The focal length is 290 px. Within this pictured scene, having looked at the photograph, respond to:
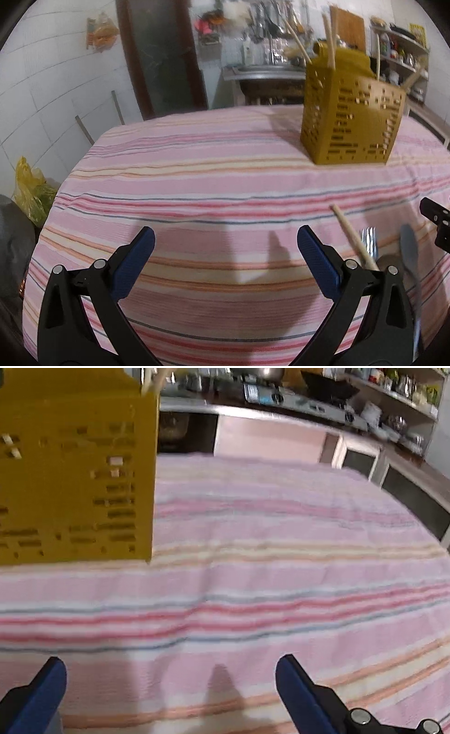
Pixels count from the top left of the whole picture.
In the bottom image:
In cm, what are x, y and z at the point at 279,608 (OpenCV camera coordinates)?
(4.1, 4.1, 20.4)

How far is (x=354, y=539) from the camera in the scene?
31.1 cm

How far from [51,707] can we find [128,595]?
11.1cm

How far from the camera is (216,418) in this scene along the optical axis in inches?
37.29

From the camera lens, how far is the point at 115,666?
0.142 m

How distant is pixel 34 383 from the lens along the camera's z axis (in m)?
0.166

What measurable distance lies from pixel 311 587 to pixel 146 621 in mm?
136

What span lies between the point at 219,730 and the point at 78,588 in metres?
0.134

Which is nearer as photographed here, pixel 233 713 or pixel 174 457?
pixel 233 713

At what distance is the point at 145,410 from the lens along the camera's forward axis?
15.5cm

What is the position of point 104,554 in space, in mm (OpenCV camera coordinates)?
(-93, 2, 208)

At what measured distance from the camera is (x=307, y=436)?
3.811 feet

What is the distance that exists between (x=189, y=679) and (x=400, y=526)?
382mm

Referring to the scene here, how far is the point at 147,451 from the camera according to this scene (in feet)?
0.563

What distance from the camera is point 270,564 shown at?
0.240 metres

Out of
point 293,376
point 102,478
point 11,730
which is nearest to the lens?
point 11,730

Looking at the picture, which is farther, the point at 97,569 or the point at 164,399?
the point at 164,399
